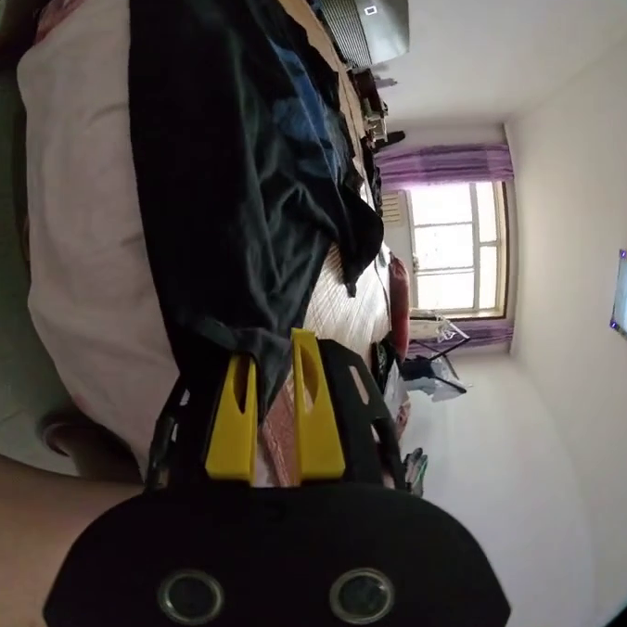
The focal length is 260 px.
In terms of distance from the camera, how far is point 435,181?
156.52 inches

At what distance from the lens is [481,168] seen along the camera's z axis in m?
3.647

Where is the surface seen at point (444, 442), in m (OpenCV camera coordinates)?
(1.900, 1.816, 3.284)

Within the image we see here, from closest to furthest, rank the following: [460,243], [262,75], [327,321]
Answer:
[262,75], [327,321], [460,243]

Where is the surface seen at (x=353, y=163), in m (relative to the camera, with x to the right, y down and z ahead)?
(0.149, -0.499, 0.800)

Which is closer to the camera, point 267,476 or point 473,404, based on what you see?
point 267,476

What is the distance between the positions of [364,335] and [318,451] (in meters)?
0.705

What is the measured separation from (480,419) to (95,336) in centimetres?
460.3

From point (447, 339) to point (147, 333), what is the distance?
13.600ft

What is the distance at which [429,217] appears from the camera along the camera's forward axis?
4.419 meters

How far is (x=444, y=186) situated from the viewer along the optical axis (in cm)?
411.1

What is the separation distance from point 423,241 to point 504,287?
183.7 cm

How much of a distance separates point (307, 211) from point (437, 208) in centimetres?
489.4

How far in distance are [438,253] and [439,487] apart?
382.9 centimetres

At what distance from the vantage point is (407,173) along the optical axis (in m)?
4.040

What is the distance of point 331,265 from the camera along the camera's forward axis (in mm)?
531

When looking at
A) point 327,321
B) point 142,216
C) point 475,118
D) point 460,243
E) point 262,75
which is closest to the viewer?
point 142,216

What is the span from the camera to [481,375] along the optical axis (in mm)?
4351

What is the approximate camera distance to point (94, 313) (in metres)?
0.148

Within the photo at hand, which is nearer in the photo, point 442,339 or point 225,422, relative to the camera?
point 225,422

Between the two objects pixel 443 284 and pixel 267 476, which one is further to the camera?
pixel 443 284

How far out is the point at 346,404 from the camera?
0.263 ft

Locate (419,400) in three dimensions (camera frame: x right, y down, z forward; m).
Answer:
(1.825, 1.460, 4.204)
